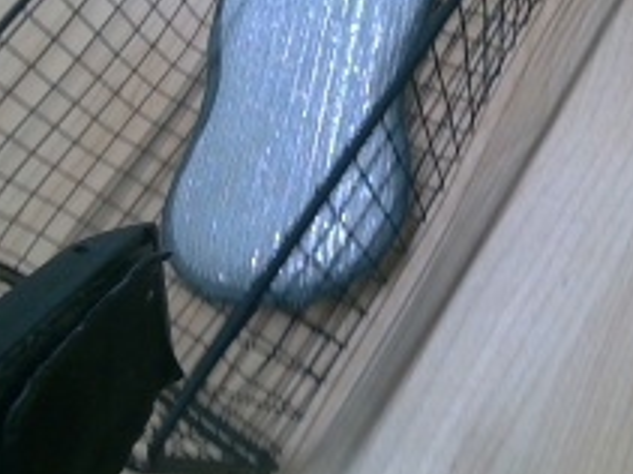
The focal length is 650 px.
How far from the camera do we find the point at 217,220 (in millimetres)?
244

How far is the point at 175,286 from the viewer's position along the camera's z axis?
0.853 feet

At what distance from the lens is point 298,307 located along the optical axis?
0.226m

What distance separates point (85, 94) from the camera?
1.050 feet

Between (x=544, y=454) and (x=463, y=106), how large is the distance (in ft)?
0.427

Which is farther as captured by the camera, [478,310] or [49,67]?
[49,67]

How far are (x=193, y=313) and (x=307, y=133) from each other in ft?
0.264

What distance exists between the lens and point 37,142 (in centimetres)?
32.0

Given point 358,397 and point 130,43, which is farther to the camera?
point 130,43

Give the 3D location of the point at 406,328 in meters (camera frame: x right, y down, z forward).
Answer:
(0.032, 0.032, 0.226)

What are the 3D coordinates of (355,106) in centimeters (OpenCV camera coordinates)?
(1.5, -4.9, 24.4)

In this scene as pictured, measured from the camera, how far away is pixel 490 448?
203 mm

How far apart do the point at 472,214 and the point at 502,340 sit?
0.155 ft

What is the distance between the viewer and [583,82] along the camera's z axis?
236 mm

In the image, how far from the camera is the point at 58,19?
34.5 cm

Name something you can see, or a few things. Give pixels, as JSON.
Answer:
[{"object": "wire basket", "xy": [61, 76]}]

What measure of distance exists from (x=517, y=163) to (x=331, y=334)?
0.302 ft

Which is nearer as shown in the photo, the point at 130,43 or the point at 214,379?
the point at 214,379
